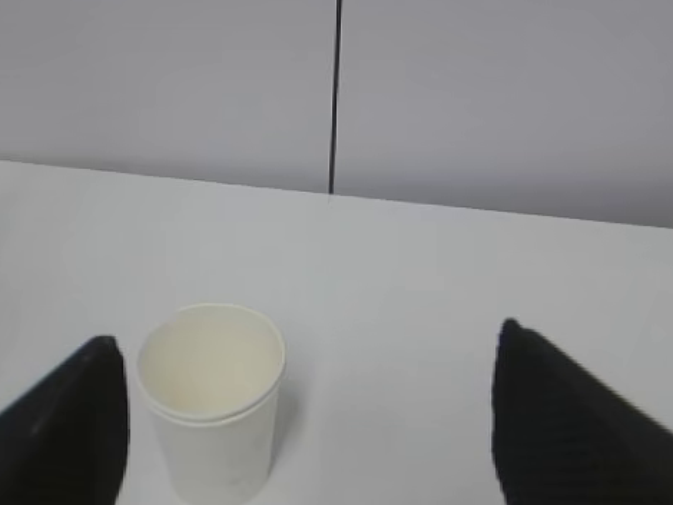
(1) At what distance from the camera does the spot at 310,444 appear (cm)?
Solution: 40.4 centimeters.
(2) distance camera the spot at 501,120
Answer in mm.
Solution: 573 millimeters.
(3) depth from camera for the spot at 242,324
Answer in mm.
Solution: 366 millimeters.
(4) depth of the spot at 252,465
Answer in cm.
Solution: 35.1 centimeters.
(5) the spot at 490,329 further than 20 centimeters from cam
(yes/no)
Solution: Yes.
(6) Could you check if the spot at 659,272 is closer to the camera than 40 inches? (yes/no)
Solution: Yes.
